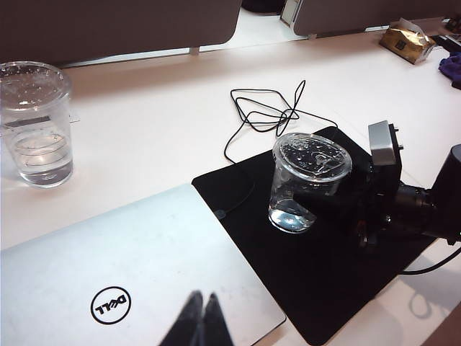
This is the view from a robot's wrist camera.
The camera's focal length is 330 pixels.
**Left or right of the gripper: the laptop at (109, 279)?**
left

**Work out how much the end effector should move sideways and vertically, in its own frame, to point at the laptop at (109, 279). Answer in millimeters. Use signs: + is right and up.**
[-135, -202]

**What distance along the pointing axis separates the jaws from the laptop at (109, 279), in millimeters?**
199

